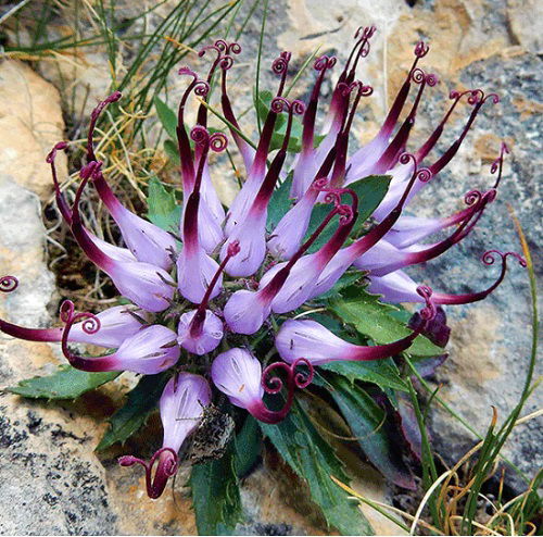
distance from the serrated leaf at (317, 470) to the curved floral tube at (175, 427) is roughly 0.9 inches
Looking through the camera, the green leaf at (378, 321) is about 6.2 inches away.
